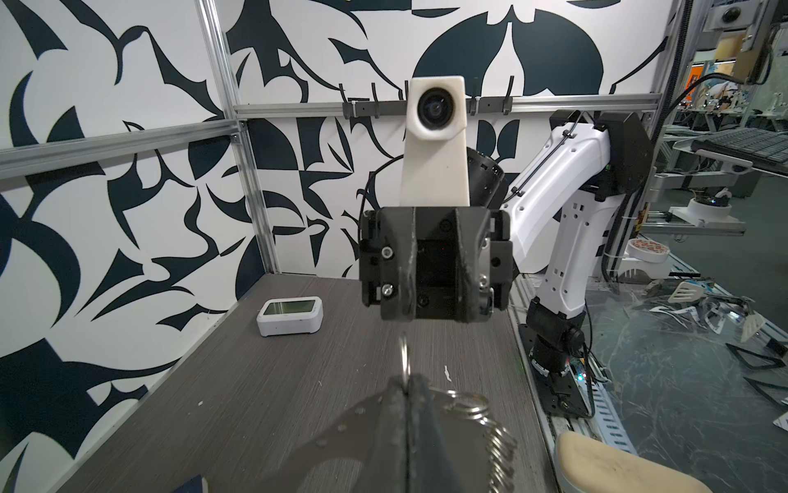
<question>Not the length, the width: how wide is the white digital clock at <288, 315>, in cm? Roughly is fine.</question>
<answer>8 centimeters wide.</answer>
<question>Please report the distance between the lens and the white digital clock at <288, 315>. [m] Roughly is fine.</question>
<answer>The white digital clock at <288, 315> sits about 0.63 meters away.</answer>
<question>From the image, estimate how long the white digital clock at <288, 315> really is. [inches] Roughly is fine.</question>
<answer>Around 6 inches long.</answer>
